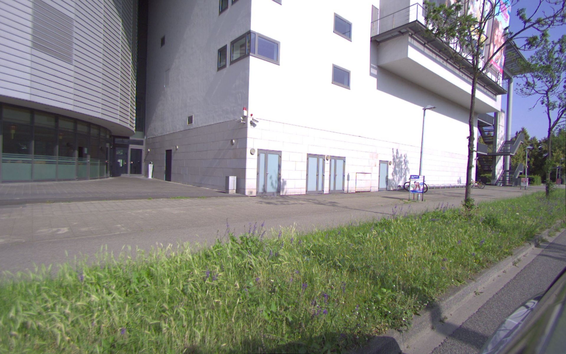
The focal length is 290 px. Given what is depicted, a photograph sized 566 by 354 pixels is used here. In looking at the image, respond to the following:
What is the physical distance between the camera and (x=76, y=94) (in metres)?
13.9

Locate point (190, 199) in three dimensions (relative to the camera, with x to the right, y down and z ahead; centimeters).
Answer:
(-336, 93, 1111)

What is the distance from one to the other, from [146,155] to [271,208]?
19.3 meters

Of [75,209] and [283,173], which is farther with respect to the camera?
[283,173]

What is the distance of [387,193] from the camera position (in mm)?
18173

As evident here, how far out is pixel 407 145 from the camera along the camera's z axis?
23.3 meters

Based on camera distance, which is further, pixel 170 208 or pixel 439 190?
pixel 439 190

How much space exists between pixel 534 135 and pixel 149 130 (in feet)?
292

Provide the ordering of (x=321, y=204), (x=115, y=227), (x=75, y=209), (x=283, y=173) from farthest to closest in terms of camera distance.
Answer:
(x=283, y=173) → (x=321, y=204) → (x=75, y=209) → (x=115, y=227)

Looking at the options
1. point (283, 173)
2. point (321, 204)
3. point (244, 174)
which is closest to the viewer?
point (321, 204)

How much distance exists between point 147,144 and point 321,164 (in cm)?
1635

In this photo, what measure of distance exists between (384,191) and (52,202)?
712 inches

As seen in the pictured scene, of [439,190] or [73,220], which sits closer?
[73,220]

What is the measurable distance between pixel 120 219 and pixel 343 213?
6.30 m

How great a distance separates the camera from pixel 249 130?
13.5 m

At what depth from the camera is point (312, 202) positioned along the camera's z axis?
1192 centimetres

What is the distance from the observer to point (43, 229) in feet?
18.8

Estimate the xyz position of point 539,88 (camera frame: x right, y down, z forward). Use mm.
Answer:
(14553, -4560, 16346)

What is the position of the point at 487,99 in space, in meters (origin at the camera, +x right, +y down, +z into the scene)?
(20.66, -7.04, 29.05)

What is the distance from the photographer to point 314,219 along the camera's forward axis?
7.98 m

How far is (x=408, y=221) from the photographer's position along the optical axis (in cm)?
692

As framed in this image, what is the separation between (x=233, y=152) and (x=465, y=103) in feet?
91.6

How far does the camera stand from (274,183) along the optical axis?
48.1ft
